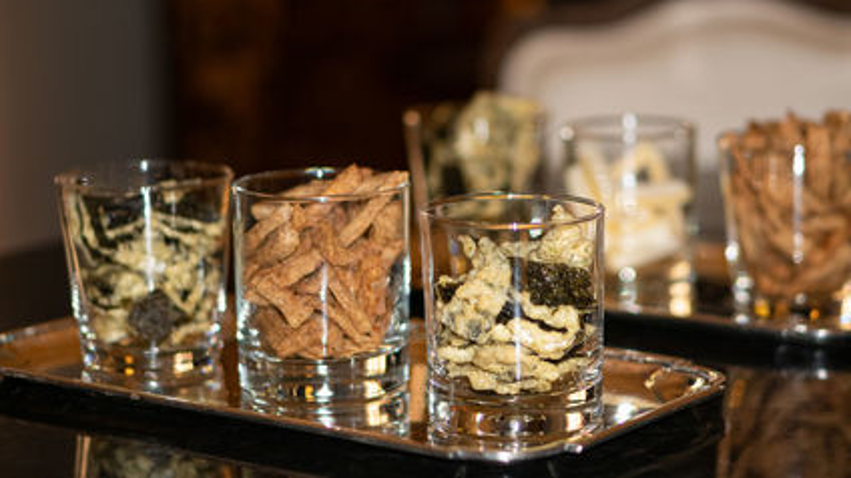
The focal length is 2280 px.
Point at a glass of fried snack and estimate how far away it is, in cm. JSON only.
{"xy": [324, 292], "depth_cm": 98.4}
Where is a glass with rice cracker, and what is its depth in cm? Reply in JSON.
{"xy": [512, 318], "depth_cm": 93.9}
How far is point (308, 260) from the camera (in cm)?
98.2
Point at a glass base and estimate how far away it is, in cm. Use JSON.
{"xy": [510, 416], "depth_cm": 94.8}
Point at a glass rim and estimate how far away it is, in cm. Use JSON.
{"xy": [510, 223], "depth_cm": 94.9}
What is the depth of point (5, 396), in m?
1.055
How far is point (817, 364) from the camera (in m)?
1.104
